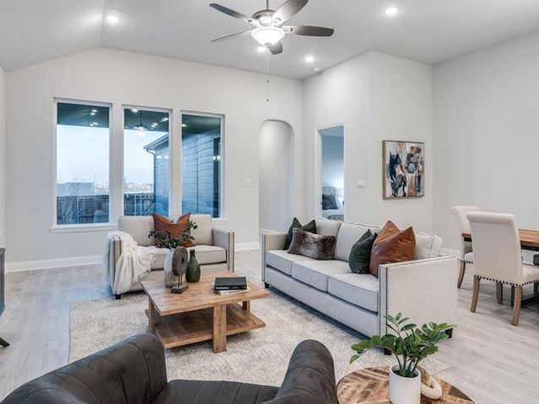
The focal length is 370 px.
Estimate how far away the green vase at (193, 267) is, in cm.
329.1
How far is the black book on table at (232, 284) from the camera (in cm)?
308.4
